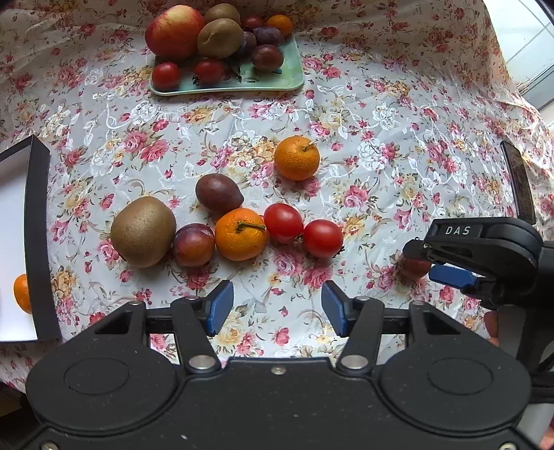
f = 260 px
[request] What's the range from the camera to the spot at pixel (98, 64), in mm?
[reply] I'd estimate 243 millimetres.
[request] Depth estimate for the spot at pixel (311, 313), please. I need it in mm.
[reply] 221 millimetres or so.
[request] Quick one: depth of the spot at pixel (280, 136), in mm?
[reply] Close to 258 millimetres.
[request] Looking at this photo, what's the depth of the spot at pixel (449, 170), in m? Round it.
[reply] I'd estimate 0.29 metres.
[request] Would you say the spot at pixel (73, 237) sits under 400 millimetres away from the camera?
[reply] Yes
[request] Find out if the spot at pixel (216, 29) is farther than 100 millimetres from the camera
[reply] Yes
